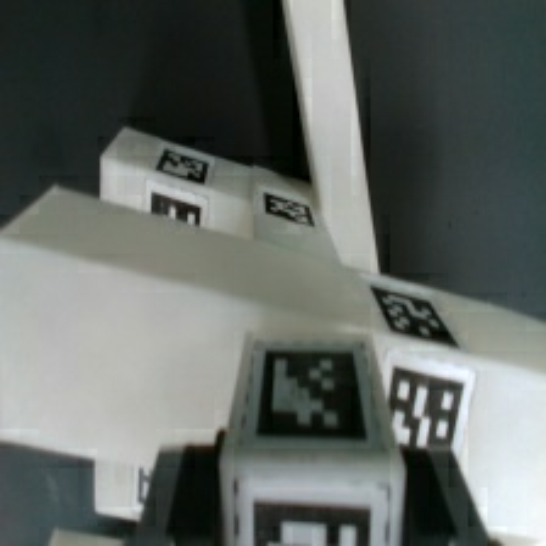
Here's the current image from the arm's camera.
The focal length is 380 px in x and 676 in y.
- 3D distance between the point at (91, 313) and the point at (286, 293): 4.7 cm.
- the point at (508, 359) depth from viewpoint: 10.5 cm.
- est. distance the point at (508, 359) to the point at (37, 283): 12.0 cm.
